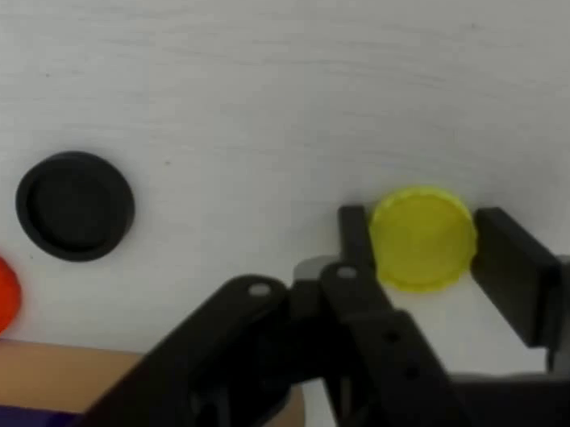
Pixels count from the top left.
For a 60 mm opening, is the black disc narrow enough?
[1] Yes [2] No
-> 1
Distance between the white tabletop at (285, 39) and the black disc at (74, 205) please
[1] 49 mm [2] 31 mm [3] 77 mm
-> 3
